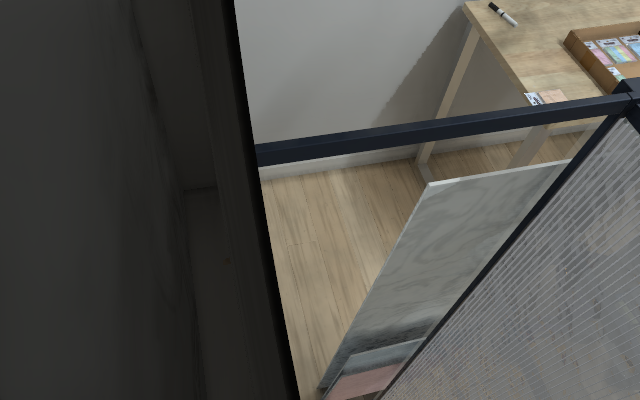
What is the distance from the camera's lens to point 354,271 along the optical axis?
2.011 metres

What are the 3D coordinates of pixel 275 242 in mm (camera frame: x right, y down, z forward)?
(-195, 186, 2060)

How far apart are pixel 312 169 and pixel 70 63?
5.527 ft

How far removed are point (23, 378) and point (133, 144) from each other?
732mm

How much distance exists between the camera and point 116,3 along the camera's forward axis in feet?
3.616

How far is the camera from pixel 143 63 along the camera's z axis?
1452 millimetres

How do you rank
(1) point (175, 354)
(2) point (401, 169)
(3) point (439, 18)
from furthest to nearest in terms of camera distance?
(2) point (401, 169) → (3) point (439, 18) → (1) point (175, 354)

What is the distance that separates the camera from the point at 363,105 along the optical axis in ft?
6.601

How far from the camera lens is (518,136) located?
2.495 metres

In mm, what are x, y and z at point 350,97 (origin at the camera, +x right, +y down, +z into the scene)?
(127, -425, 1952)

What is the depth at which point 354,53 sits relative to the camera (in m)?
1.765

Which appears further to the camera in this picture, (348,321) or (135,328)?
(348,321)

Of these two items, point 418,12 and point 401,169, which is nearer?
point 418,12

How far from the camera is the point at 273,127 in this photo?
6.504 ft

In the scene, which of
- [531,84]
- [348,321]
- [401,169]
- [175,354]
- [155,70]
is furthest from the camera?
[401,169]

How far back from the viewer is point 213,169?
2107 mm

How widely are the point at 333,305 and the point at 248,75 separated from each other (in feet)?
3.151

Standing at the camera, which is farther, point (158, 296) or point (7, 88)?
point (158, 296)

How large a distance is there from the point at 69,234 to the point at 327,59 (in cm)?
141.1

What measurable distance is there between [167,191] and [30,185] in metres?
1.133

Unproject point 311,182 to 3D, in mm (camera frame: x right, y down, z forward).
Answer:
(-41, -84, 2262)

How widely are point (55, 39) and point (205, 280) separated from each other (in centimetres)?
147.5

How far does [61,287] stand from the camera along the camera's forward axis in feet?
1.463
